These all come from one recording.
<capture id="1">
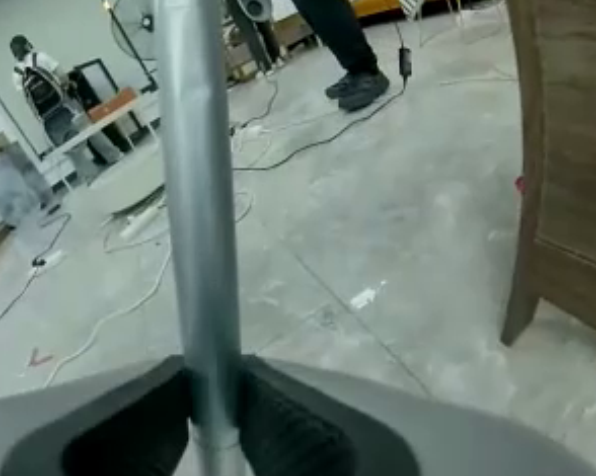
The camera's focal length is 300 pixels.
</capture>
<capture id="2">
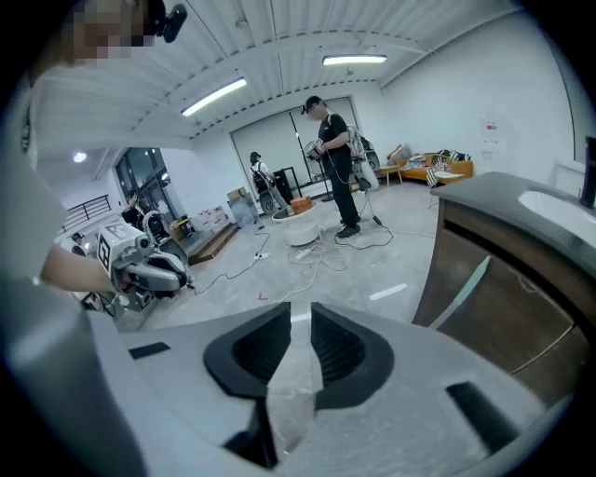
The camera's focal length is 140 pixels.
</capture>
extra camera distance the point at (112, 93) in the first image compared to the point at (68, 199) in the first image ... 0.5m
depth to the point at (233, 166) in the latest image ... 3.7m
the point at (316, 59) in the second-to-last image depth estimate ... 2.6m
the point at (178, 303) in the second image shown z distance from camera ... 1.5m
